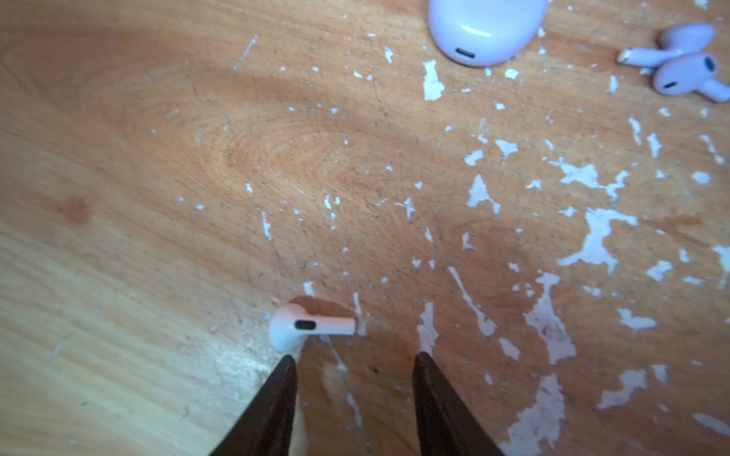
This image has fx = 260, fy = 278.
**Give the distance from the end effector fingertips to the white earbud at (292, 323).**
0.028 m

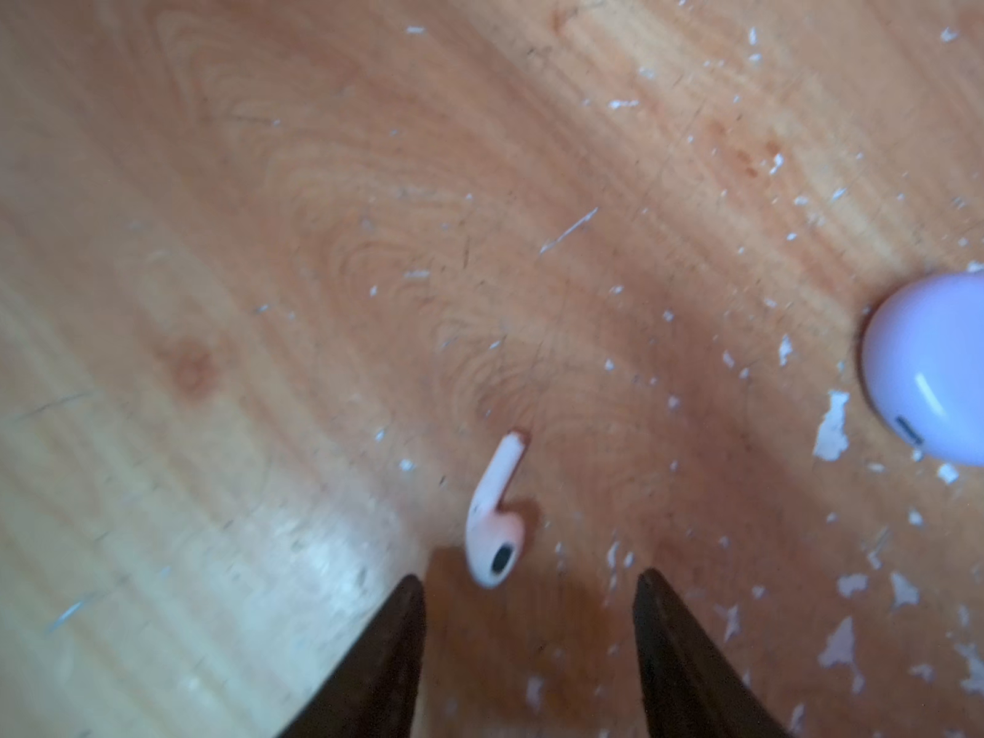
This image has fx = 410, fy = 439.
**Give the distance from the end effector fingertips to the white earbud at (494, 531).**
0.016 m

